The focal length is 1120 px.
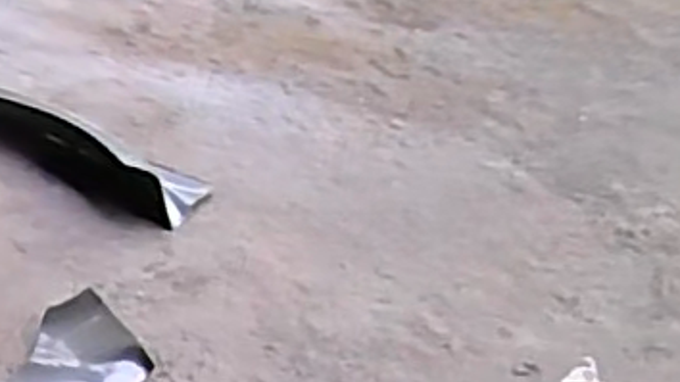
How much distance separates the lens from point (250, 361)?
111.9cm

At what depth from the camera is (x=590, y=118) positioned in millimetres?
1802

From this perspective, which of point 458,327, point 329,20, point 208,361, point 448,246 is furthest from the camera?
point 329,20

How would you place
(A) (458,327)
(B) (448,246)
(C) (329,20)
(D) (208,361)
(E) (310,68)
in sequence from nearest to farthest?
(D) (208,361) < (A) (458,327) < (B) (448,246) < (E) (310,68) < (C) (329,20)

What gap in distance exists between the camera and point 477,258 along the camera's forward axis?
137.2 centimetres

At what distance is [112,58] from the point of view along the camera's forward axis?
5.918ft

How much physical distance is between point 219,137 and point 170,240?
0.319 m

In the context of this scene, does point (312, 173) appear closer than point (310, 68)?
Yes

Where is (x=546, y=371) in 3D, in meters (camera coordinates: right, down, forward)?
(0.212, 0.187, 1.174)

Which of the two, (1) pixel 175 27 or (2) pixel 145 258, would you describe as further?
(1) pixel 175 27

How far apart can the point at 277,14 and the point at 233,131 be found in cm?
54.7

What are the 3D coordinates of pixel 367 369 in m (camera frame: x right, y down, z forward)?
(0.028, 0.181, 1.135)

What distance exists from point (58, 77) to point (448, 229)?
670mm

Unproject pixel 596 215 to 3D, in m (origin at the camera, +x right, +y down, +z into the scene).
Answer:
(0.338, 0.034, 1.524)

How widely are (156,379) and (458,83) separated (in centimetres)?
97.9

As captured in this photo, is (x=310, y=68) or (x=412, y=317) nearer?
(x=412, y=317)

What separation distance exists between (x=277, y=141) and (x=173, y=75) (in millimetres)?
265

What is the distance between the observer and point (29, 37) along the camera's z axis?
1816mm

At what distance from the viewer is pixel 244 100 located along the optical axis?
1.733m

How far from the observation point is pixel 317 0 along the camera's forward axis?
2.166 meters

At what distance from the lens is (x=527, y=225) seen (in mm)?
1476

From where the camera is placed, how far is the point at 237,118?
5.451 ft

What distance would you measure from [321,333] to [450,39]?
1.010m
